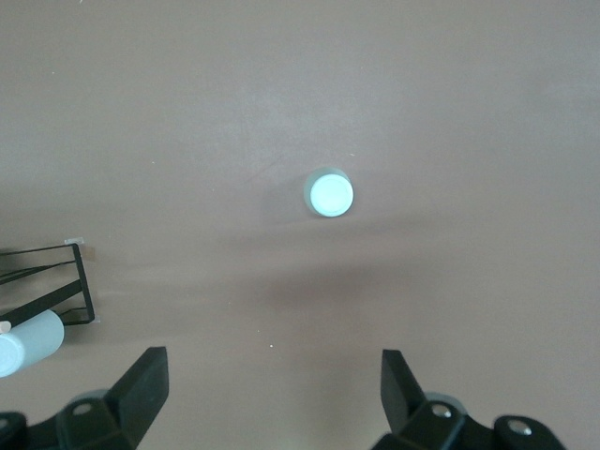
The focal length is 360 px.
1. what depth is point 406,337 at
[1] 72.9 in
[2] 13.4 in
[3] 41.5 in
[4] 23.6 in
[4] 23.6 in
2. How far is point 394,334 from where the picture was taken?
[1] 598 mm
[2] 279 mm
[1] 598 mm
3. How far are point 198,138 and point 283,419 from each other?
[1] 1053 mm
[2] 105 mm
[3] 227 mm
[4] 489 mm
[4] 489 mm
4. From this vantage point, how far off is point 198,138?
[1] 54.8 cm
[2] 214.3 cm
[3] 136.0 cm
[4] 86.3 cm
[1] 54.8 cm
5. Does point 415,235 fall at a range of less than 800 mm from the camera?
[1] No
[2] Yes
[2] Yes
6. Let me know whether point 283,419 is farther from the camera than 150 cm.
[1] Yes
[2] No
[2] No
